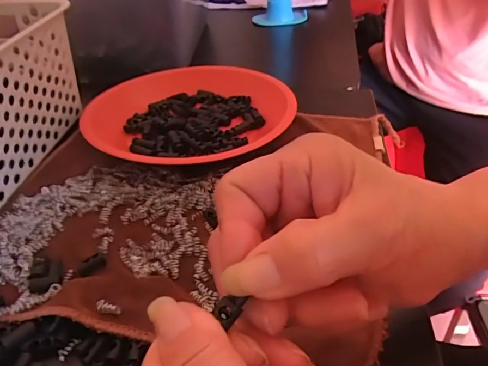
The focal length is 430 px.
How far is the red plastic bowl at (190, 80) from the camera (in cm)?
41.7
